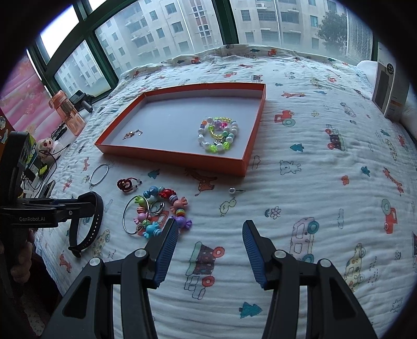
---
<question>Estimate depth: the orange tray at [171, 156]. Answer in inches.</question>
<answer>7.6 in.</answer>
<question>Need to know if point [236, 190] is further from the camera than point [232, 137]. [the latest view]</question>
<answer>No.</answer>
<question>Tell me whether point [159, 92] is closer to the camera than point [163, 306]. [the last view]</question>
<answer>No.</answer>
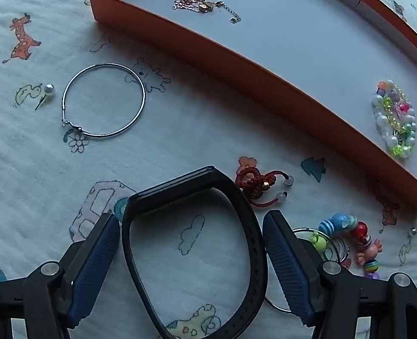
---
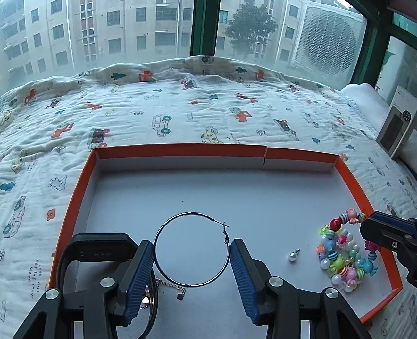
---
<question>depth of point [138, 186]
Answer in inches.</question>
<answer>7.3 in.</answer>
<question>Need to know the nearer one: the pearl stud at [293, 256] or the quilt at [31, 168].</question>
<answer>The pearl stud.</answer>
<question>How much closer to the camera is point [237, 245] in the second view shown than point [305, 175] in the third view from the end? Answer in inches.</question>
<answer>0.9 in.</answer>
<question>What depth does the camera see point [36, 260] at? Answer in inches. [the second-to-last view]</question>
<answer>4.4 in.</answer>
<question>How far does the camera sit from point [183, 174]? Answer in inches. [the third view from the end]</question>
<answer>8.0 in.</answer>
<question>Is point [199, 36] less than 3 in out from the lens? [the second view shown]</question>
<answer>No.</answer>
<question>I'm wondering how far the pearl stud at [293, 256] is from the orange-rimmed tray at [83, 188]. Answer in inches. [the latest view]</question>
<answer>7.8 in.</answer>
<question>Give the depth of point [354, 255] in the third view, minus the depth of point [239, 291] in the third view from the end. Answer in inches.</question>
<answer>1.3 in.</answer>
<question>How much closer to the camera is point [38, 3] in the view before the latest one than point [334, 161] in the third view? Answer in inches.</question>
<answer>3.5 in.</answer>
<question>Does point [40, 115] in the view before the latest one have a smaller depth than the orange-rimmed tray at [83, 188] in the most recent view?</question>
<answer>Yes.</answer>
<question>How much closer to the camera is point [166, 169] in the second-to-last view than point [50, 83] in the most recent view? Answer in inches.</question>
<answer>6.7 in.</answer>
